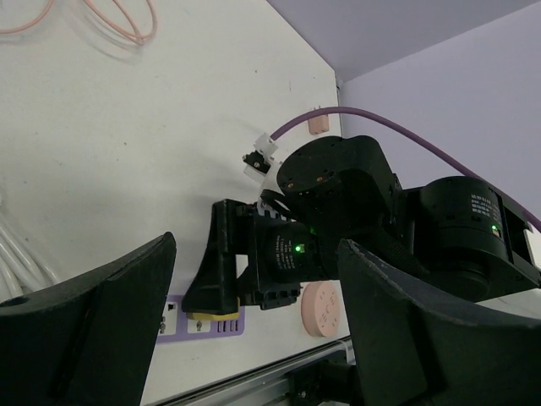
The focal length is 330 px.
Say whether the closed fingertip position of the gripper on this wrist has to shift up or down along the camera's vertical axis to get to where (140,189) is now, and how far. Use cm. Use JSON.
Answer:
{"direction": "up", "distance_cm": 3.5}

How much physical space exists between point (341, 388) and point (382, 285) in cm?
53.9

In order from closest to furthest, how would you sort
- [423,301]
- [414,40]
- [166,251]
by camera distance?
[423,301], [166,251], [414,40]

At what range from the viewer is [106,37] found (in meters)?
0.377

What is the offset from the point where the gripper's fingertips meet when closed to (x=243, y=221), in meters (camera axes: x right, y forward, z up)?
(-0.018, 0.158, 0.003)

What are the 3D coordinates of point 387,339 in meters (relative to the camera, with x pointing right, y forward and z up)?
(0.032, 0.088, -0.036)

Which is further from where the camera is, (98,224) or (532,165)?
(532,165)

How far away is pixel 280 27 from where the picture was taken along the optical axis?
71.5cm

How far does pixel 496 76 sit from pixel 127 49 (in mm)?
788

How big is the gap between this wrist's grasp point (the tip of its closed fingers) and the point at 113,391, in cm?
7.7

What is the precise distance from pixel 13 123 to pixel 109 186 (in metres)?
0.099

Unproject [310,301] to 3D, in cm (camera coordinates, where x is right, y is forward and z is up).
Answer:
(7.4, 59.5, -17.3)

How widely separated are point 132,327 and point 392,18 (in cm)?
86.7

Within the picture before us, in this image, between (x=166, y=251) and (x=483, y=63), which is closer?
(x=166, y=251)

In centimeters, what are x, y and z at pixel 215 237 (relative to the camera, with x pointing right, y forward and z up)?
(-5.1, 31.0, -3.0)

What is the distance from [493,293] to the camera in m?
0.214

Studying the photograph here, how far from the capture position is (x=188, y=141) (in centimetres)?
45.1

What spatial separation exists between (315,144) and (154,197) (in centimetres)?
23.5

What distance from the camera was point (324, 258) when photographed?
269 mm

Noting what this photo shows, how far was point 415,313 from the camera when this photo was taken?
0.072 m

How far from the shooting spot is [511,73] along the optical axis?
73.5 centimetres

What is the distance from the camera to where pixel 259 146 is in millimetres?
327

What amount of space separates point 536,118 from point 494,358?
0.861 m

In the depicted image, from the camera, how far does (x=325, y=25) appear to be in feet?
2.521

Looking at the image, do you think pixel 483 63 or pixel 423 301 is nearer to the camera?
pixel 423 301

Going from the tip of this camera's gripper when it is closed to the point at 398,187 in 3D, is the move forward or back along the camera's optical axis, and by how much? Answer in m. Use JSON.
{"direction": "forward", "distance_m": 0.097}

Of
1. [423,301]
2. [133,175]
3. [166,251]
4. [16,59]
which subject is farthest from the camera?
[133,175]
